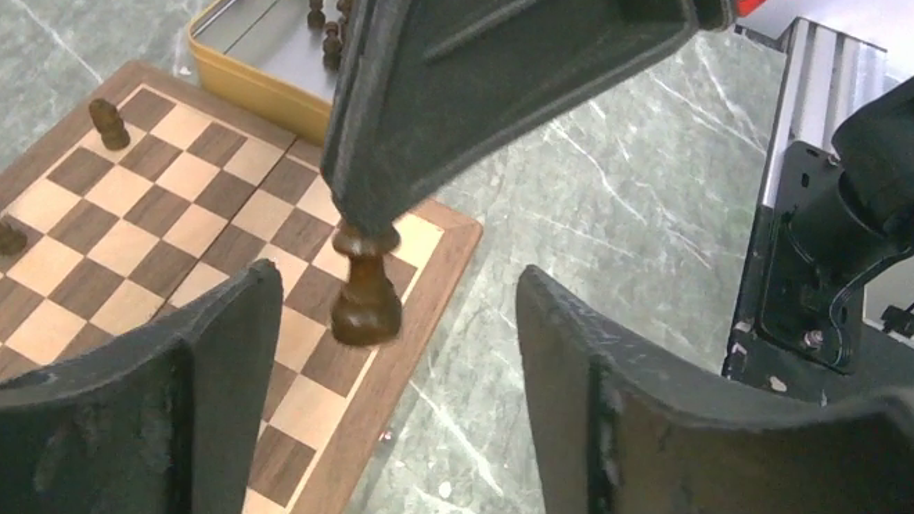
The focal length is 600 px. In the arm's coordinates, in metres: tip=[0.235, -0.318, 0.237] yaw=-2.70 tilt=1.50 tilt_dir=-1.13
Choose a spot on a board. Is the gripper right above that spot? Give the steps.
Board: pixel (148, 218)
Going straight down, the gripper lands at: (397, 274)
Error right in the picture ≈ -0.144 m
Error up in the picture ≈ 0.133 m
Picture right, in the arm's axes = (cos(yaw), sin(yaw)) = (cos(-2.70), sin(-2.70)) = (-0.904, -0.427)
Picture up, in the arm's axes = (-sin(yaw), cos(yaw)) = (0.427, -0.904)
Move = error right · picture right + error up · picture up = -0.144 · (-0.904, -0.427) + 0.133 · (0.427, -0.904) = (0.187, -0.059) m
Goal = tip + move = (0.235, -0.318) + (0.187, -0.059) = (0.422, -0.377) m
Distance to move = √(0.187² + (-0.059)²) = 0.196 m
Lined up (within 0.02 m)? 0.196 ≥ 0.02, so no
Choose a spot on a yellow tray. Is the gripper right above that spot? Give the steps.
Yellow tray: pixel (254, 42)
Going straight down, the gripper lands at: (397, 274)
Error right in the picture ≈ -0.113 m
Error up in the picture ≈ 0.322 m
Picture right, in the arm's axes = (cos(yaw), sin(yaw)) = (cos(-2.70), sin(-2.70)) = (-0.904, -0.427)
Picture up, in the arm's axes = (-sin(yaw), cos(yaw)) = (0.427, -0.904)
Move = error right · picture right + error up · picture up = -0.113 · (-0.904, -0.427) + 0.322 · (0.427, -0.904) = (0.240, -0.243) m
Goal = tip + move = (0.235, -0.318) + (0.240, -0.243) = (0.475, -0.561) m
Distance to move = √(0.240² + (-0.243)²) = 0.342 m
Lined up (within 0.02 m)? 0.342 ≥ 0.02, so no
